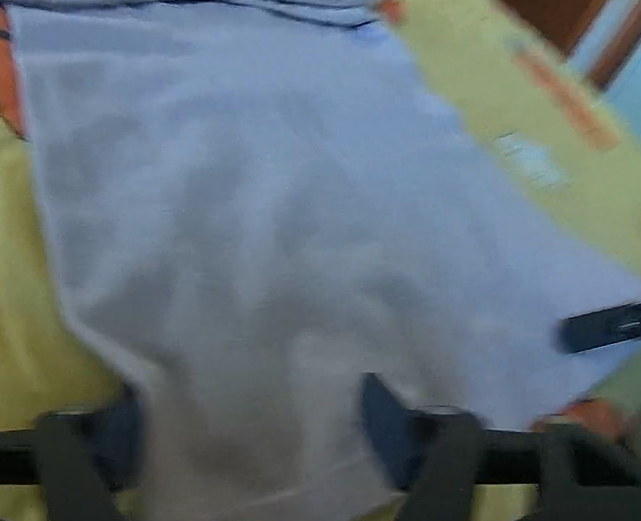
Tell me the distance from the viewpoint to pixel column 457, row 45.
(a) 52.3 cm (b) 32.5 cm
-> a
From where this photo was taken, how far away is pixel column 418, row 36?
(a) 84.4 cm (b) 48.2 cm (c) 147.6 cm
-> b
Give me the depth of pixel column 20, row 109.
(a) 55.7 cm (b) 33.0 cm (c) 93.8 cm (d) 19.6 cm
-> d
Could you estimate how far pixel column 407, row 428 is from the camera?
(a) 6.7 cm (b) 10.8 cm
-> b
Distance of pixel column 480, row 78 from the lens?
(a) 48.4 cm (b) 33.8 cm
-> a
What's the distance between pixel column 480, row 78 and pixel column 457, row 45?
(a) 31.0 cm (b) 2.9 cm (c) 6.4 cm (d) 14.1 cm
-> c
